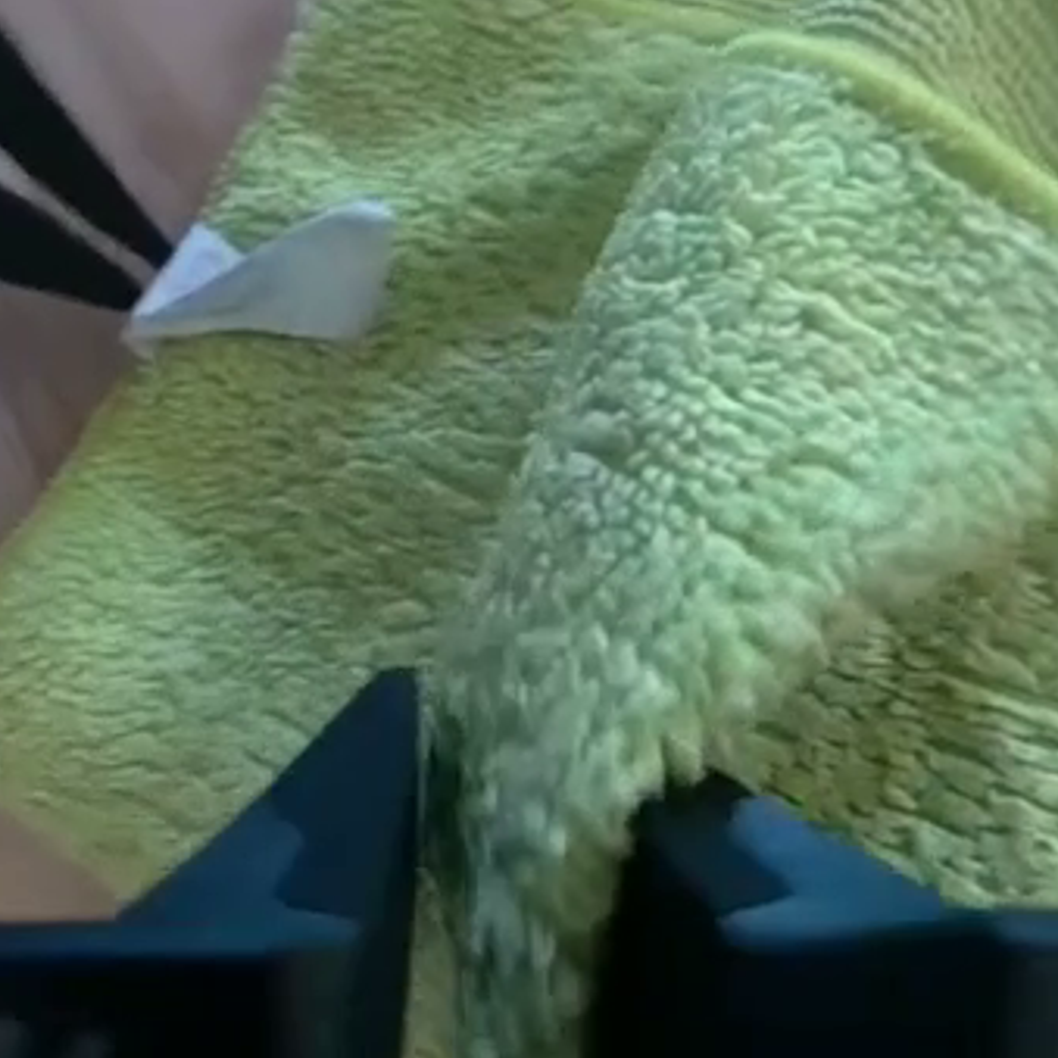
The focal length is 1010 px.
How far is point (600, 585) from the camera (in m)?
0.086
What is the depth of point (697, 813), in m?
0.071
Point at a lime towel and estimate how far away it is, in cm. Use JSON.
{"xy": [616, 641], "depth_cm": 8.2}
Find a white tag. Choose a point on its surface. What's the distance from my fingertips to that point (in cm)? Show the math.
Where the fingertips would meet: pixel (479, 711), depth: about 10.9 cm
White tag: pixel (276, 273), depth: about 14.9 cm
Ahead = object depth - fingertip depth = 14.9 - 10.9 = 4.0 cm
Right of the fingertips: about -2.6 cm
Down from the fingertips: about -5.8 cm
Straight-line distance = sqrt(ahead^2 + right^2 + down^2) = sqrt(4.0^2 + (-2.6)^2 + (-5.8)^2) = 7.5 cm
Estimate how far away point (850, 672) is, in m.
0.114
